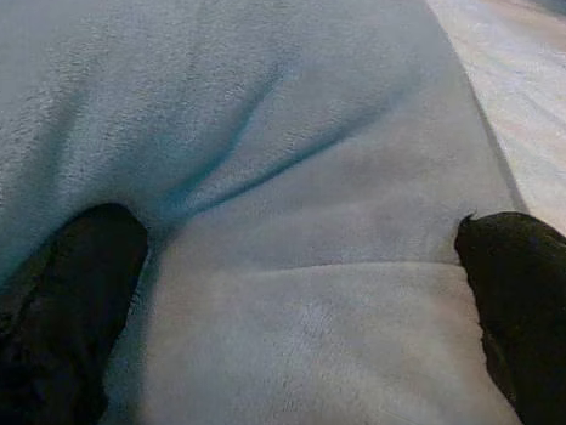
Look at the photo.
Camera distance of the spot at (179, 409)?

The depth is 86 mm.

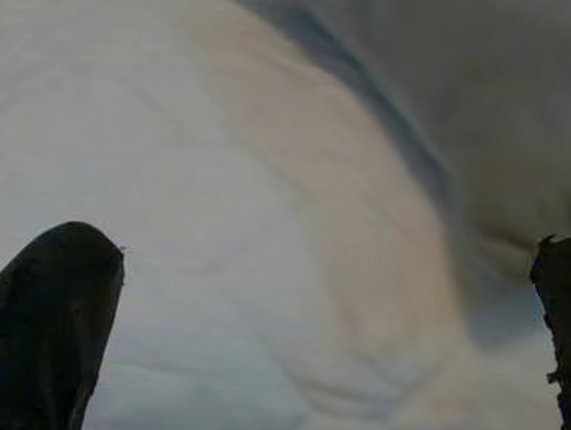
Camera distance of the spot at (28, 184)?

The depth is 391 mm.

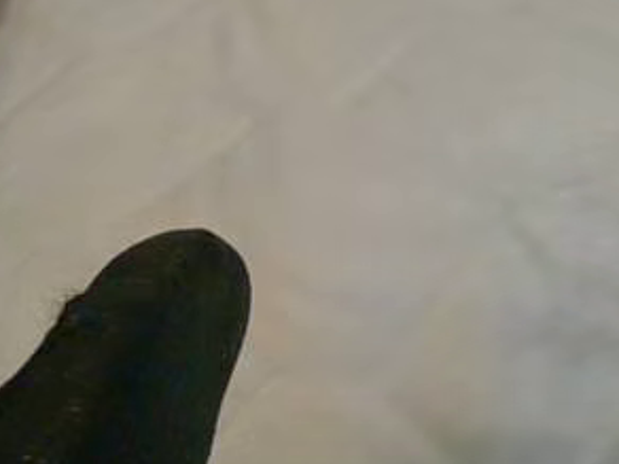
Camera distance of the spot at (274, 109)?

The depth is 404 mm.

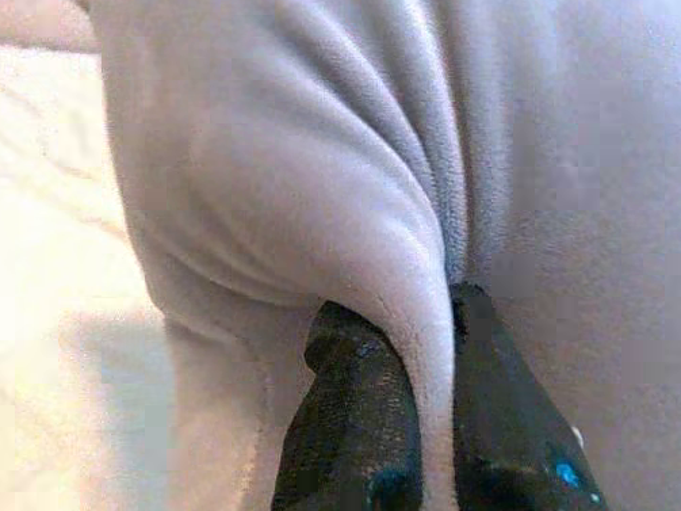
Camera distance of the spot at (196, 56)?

The depth is 94 mm.

